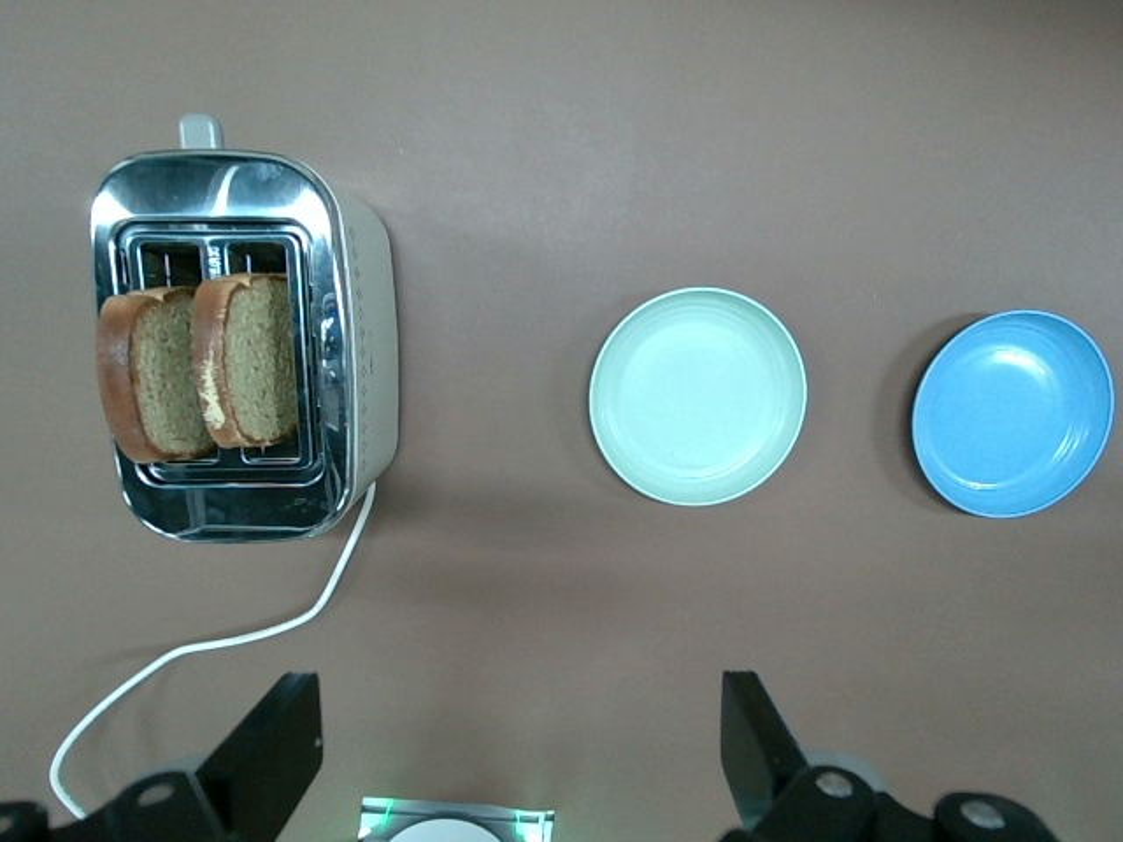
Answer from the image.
Prompt: how wide the blue plate located at (x=1015, y=416) is in m?
Response: 0.195 m

Prompt: Depth reading at the blue plate located at (x=1015, y=416) in m?
Response: 0.649 m

